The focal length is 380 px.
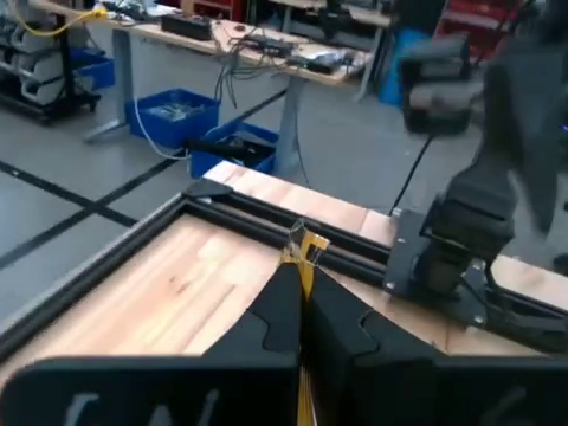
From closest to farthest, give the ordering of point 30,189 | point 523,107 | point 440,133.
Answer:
point 523,107, point 440,133, point 30,189

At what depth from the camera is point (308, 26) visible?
12.407 ft

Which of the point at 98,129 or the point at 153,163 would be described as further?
the point at 98,129

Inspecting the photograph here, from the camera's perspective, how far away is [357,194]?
7.761ft

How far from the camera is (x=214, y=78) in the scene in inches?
137.87

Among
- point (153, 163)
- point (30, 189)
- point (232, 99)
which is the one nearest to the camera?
point (30, 189)

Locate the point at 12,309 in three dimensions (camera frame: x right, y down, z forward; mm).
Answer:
(-972, 345, 1308)

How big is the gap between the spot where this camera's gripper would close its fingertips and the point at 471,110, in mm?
173

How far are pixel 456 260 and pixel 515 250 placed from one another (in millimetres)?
1976

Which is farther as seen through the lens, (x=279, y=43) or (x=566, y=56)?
(x=279, y=43)

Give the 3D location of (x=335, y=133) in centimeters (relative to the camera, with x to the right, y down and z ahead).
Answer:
(41.2, -64.6, 313.2)

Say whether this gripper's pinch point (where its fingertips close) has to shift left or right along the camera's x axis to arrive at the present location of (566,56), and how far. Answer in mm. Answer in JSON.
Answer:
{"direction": "right", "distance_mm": 125}

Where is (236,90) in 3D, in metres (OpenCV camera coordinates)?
(-0.445, -1.130, 3.524)

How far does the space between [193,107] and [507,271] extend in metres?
2.676

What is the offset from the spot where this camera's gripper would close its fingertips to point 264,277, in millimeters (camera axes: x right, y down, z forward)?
(-30, 62, 378)

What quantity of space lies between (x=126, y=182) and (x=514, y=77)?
2205mm

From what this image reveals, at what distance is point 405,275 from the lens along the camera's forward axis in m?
0.500

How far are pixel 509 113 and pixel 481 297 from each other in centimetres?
36.3

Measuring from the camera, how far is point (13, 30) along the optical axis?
226.2 cm

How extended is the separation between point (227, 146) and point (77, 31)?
1.404 metres

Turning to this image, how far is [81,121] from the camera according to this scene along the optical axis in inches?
105.96

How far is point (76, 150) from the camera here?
2.344 metres

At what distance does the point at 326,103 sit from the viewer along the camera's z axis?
3732mm

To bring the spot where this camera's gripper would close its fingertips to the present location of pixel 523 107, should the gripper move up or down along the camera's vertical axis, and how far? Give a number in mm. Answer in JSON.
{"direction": "up", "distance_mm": 66}

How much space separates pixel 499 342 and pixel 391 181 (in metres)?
2.204

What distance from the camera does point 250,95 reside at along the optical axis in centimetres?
349.6
